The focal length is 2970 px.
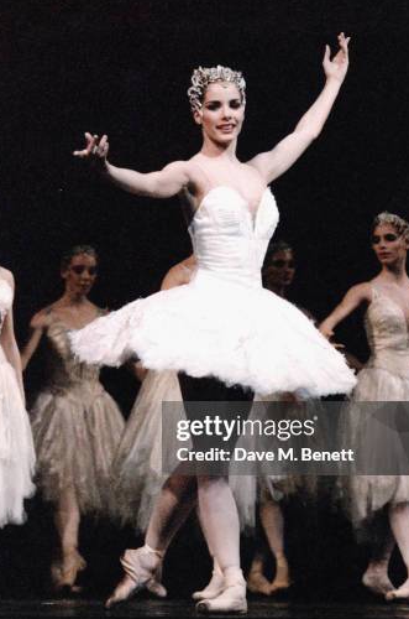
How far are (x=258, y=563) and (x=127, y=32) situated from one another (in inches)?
63.5

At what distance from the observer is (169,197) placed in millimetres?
8274

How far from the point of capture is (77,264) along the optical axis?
889 centimetres

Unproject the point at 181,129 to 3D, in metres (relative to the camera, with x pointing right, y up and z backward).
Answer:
(-0.07, 0.52, -8.64)

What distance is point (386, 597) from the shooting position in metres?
8.53

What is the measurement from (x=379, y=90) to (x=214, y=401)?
146cm

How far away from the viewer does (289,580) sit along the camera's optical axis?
870 centimetres

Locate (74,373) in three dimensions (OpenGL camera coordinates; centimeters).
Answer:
(-40, -20, -918)

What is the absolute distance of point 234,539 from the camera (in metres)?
7.55

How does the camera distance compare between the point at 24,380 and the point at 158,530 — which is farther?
the point at 24,380

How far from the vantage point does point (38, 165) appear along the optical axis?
866 centimetres

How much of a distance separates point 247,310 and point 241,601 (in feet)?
2.46

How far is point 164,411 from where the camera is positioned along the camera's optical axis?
8.56 meters

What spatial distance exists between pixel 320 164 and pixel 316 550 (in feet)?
3.77

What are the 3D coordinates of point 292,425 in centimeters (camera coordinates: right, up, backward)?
(25, -34, -860)

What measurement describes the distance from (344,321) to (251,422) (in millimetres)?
958

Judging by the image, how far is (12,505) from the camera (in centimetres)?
860

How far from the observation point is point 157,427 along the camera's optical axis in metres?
8.73

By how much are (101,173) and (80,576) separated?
180 cm

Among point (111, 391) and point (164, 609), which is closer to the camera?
point (164, 609)
